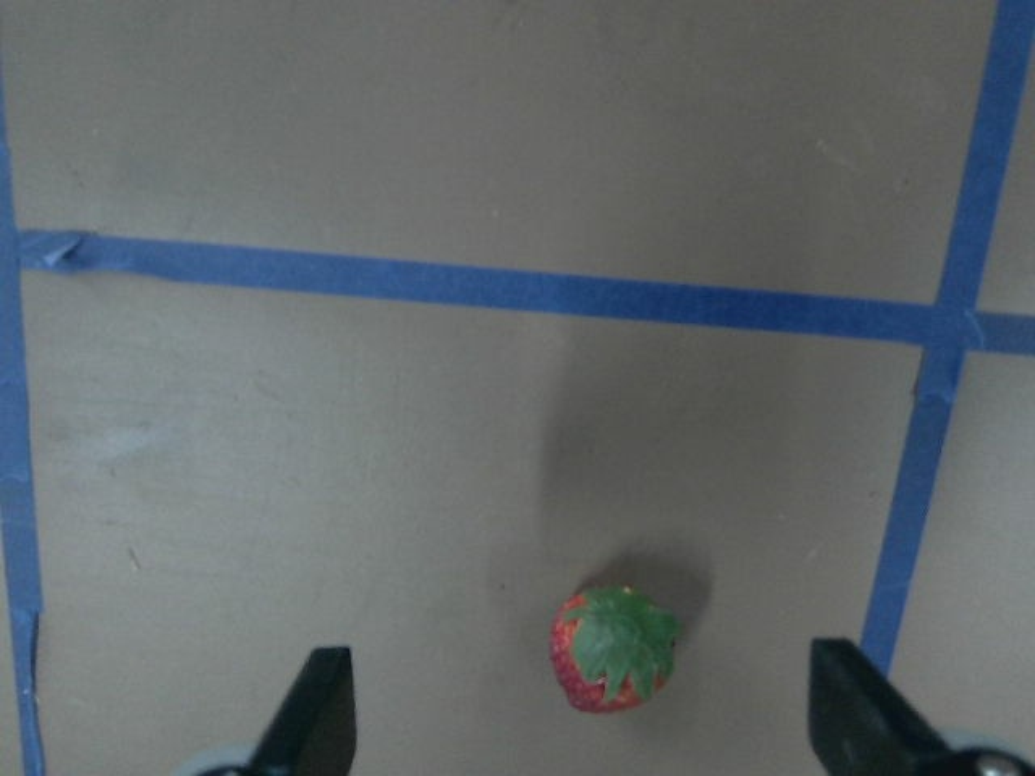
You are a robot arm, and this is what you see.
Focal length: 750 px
<question>What is the distance between the camera and the strawberry? In cm, please.</question>
<answer>18.4</answer>
<question>What's the grasp width for the strawberry? In cm, please.</question>
<answer>3.0</answer>
